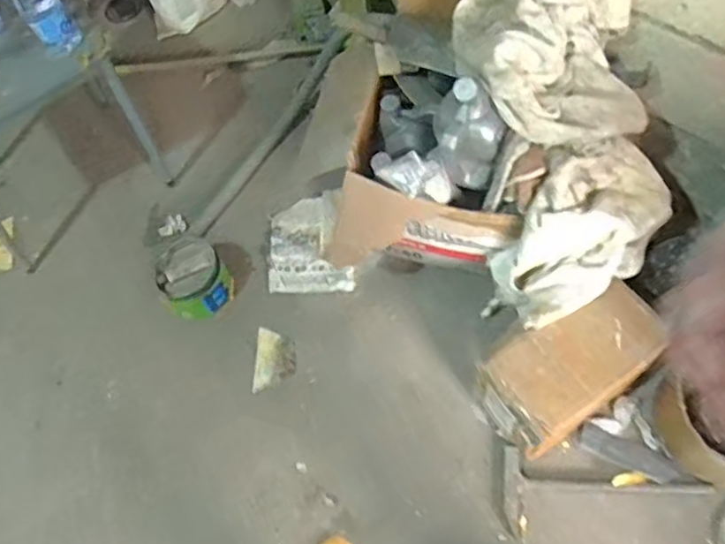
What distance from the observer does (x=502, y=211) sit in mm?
1144

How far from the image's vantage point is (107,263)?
4.811 ft

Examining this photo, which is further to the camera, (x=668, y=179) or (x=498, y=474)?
(x=668, y=179)

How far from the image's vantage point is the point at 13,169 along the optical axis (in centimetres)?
169.5

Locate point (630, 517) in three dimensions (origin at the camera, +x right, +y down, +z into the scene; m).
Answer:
(0.473, 0.434, 1.148)

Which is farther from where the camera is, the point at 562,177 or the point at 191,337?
the point at 191,337

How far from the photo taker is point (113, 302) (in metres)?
1.421

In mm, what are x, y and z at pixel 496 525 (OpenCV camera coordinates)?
(239, 451, 1161)

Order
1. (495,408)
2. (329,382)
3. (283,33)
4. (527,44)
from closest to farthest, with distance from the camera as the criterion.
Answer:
(527,44) < (495,408) < (329,382) < (283,33)

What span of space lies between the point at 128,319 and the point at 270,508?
506mm

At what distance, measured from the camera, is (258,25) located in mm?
1743

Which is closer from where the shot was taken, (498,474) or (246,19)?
(498,474)

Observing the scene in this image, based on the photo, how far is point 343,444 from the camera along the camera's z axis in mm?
1256

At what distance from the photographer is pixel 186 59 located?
1.779 m

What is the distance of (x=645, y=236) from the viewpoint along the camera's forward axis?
1144 millimetres

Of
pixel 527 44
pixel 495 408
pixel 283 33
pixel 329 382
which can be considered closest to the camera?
pixel 527 44

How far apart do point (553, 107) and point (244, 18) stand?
1031 millimetres

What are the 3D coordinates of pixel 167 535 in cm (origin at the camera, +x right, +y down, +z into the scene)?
(-35.7, 48.3, 120.5)

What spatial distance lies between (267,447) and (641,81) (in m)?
0.971

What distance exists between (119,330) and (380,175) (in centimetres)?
65.9

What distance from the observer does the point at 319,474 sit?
1.234 meters

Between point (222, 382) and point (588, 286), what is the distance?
736mm

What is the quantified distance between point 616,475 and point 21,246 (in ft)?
4.420
